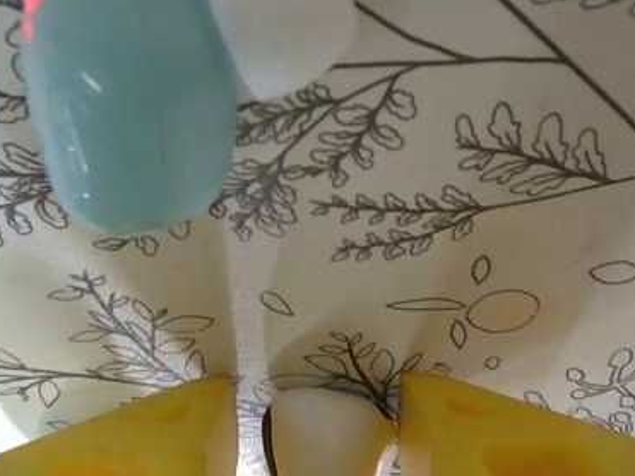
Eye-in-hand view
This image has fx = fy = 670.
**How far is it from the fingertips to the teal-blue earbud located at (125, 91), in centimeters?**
7

